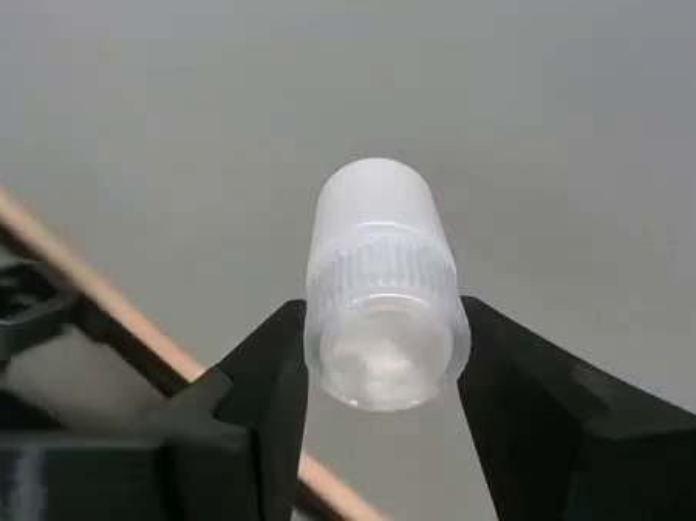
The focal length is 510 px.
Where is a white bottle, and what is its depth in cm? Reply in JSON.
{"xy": [381, 280], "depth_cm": 8.9}
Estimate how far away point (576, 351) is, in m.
0.19
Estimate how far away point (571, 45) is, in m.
0.17
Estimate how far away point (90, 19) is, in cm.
27.0
